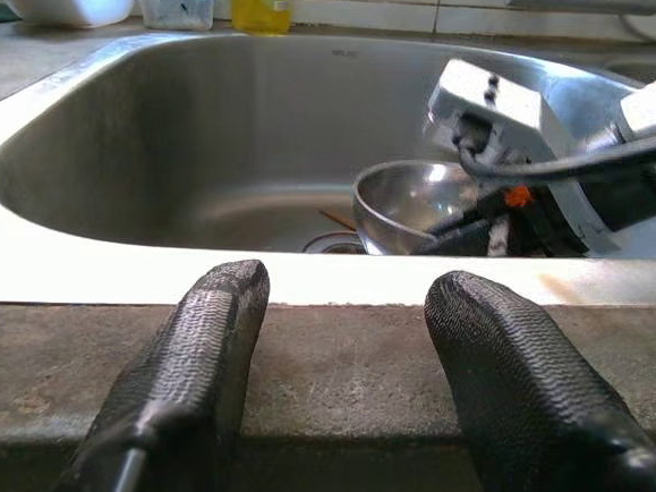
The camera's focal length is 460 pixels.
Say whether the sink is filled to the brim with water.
No, it isn't.
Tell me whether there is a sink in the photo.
Yes, a metal sink is in view.
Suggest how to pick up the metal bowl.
Grip its rim firmly and lift slowly.
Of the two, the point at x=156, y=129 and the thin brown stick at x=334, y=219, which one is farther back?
thin brown stick at x=334, y=219
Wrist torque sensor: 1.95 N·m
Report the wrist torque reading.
The wrist torque reading is 1.95 N·m.
